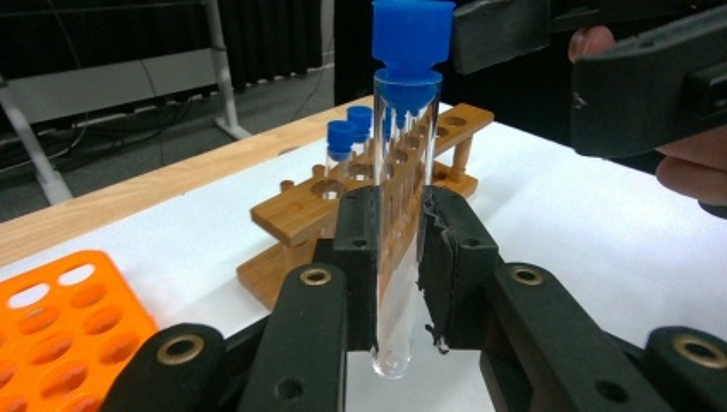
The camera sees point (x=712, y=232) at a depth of 35.1 centimeters.
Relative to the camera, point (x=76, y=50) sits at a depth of 155.6 centimeters.
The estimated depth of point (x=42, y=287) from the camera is 23.5 centimeters.
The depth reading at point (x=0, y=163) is 152.9 centimeters.
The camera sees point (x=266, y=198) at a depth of 36.3 centimeters.
